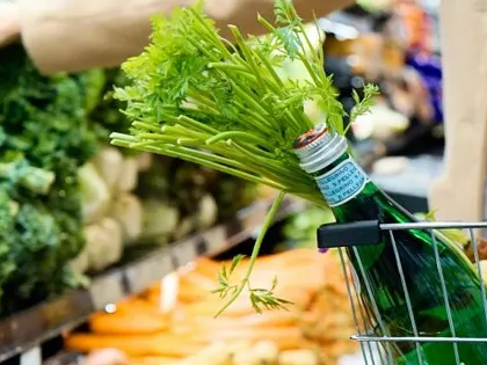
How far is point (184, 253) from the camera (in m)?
2.430
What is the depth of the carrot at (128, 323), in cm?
260.2
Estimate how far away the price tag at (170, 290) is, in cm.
278.7
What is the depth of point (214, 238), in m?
2.691
